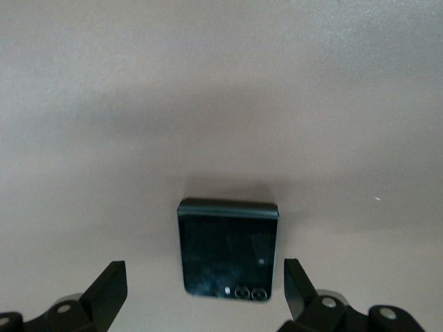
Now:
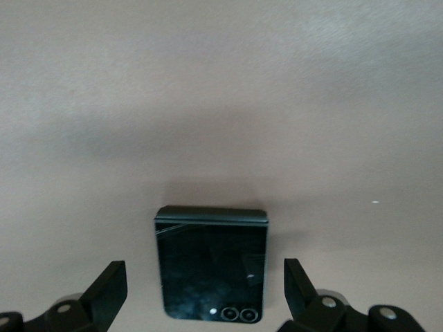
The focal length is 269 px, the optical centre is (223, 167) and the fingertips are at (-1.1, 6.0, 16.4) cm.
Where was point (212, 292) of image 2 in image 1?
[226, 274]
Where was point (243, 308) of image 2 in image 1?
[254, 288]
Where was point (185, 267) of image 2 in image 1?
[203, 251]
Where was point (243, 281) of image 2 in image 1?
[254, 265]
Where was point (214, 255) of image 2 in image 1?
[229, 241]
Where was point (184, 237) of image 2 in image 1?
[203, 226]
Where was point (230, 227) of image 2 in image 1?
[245, 219]
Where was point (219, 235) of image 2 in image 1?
[234, 225]
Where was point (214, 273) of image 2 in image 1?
[229, 257]
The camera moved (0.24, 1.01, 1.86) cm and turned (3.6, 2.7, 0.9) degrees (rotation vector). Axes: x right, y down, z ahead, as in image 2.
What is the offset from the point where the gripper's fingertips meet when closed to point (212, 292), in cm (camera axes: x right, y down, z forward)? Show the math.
Same point in image 1: (226, 274)
Lens distortion: small
Without the rotation = (226, 274) rotated by (-3.6, -2.7, -0.9) degrees = (215, 294)
Shift in x = 215 - 212 = 3 px, too small to triangulate
Depth: about 18.0 cm
Right of the camera = (x - centre x) * depth / focal length = (212 - 223) * 18.0 / 269 = -0.7 cm
Down from the camera = (y - centre y) * depth / focal length = (292 - 167) * 18.0 / 269 = 8.4 cm
Offset = (right, down, depth) - fingertips = (-0.7, 8.4, 18.0) - (-1.1, 6.0, 16.4) = (0.4, 2.4, 1.6) cm
Between the fingers? no
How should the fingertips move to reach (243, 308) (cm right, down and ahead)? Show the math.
Same point in image 1: (254, 288)
Lens distortion: small
Without the rotation = (254, 288) rotated by (-3.6, -2.7, -0.9) degrees = (244, 308)
Shift in x = 244 - 243 = 1 px, too small to triangulate
Depth: about 18.2 cm
Right of the camera: about 1.4 cm
Down from the camera: about 9.7 cm
Offset = (right, down, depth) - fingertips = (1.4, 9.7, 18.2) - (-1.1, 6.0, 16.4) = (2.5, 3.7, 1.8) cm
Between the fingers? no
